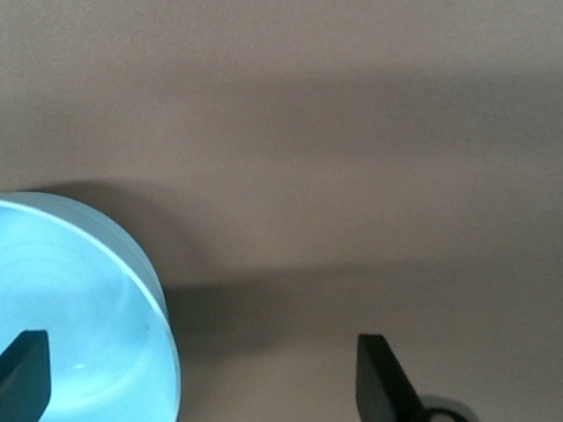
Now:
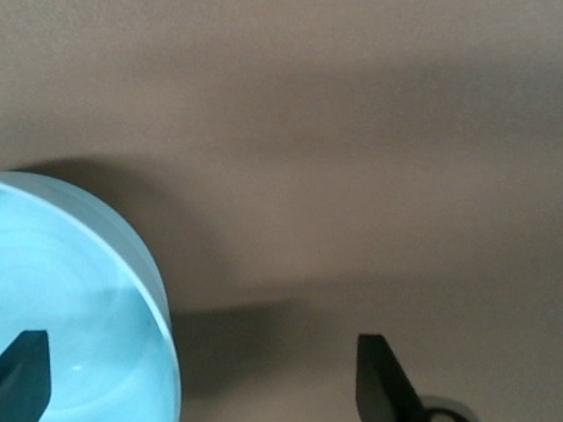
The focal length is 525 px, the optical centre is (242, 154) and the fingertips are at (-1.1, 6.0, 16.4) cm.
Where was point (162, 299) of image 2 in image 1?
[162, 302]
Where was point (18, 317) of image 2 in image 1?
[30, 317]
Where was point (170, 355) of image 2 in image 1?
[168, 354]
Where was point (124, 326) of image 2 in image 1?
[126, 327]
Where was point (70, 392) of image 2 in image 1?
[73, 388]
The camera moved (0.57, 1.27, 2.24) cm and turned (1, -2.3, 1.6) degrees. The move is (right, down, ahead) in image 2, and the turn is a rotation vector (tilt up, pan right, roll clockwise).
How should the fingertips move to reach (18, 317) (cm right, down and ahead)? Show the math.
Match in image 1: (30, 317)
Lens distortion: small
Without the rotation = (30, 317) rotated by (-1, 2.3, -1.6) degrees = (58, 330)
Parallax in x = 58 - 18 = 40 px
Pixels from centre = 58 - 242 = -184 px
Depth = (focal length · move right - pixels from centre · move ahead) / parallax = (525 · 0.57 - (-184) · 2.24) / 40 = (299.25 - (-412.16)) / 40 = 711.41 / 40 = 17.8 cm
Right of the camera = (x - centre x) · depth / focal length = (18 - 242) · 17.8 / 525 = -7.6 cm
Down from the camera = (y - centre y) · depth / focal length = (317 - 154) · 17.8 / 525 = 5.5 cm
From the fingertips = (right, down, depth) - fingertips = (-7.6, 5.5, 17.8) - (-1.1, 6.0, 16.4) = (-6.5, -0.5, 1.4) cm
Is that point where the fingertips would close? no
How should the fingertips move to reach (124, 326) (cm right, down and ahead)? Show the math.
Match in image 1: (126, 327)
Lens distortion: small
Without the rotation = (126, 327) rotated by (-1, 2.3, -1.6) degrees = (152, 339)
Parallax in x = 152 - 124 = 28 px
Pixels from centre = 152 - 242 = -90 px
Depth = (focal length · move right - pixels from centre · move ahead) / parallax = (525 · 0.57 - (-90) · 2.24) / 28 = (299.25 - (-201.6)) / 28 = 500.85 / 28 = 17.9 cm
Right of the camera = (x - centre x) · depth / focal length = (124 - 242) · 17.9 / 525 = -4.0 cm
Down from the camera = (y - centre y) · depth / focal length = (326 - 154) · 17.9 / 525 = 5.9 cm
From the fingertips = (right, down, depth) - fingertips = (-4.0, 5.9, 17.9) - (-1.1, 6.0, 16.4) = (-2.9, -0.1, 1.5) cm
Is that point where the fingertips would close? no
